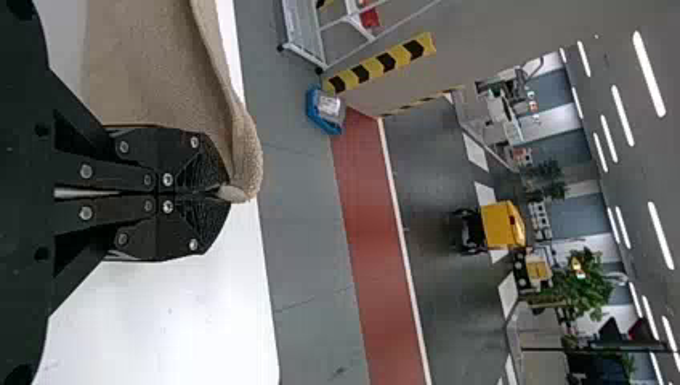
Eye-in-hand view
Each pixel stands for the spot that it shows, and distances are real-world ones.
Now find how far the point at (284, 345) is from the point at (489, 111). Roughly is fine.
Around 643 cm.

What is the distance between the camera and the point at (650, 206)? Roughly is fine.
Around 646 cm.

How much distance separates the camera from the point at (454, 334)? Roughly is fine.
Around 356 cm.

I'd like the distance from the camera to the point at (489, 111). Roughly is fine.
Around 675 cm.

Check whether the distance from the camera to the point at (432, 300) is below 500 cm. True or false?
True.

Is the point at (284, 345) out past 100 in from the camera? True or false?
False.

